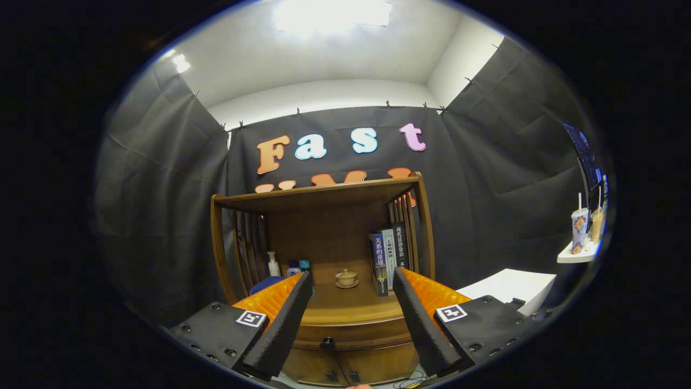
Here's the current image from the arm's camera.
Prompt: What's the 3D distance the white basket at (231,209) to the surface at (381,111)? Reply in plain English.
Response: I don't see a white basket.

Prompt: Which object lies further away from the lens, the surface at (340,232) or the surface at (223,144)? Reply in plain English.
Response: It's the surface at (223,144).

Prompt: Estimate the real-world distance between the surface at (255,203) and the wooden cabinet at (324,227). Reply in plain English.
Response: Just about 37.7 centimeters.

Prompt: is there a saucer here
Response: yes

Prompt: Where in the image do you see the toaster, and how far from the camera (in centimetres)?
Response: I can't tell, because I don't see any toaster.

